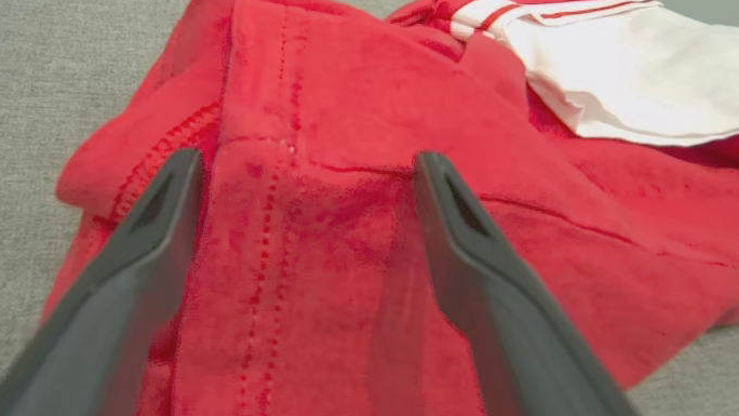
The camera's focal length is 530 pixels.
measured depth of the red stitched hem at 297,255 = 105 millimeters
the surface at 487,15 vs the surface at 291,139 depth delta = 100 millimeters
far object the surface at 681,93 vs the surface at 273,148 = the surface at 681,93
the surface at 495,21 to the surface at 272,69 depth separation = 93 millimeters
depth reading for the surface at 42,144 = 146 millimeters
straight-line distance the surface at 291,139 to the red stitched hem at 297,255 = 23 millimeters
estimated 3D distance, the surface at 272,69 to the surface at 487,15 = 123 millimeters
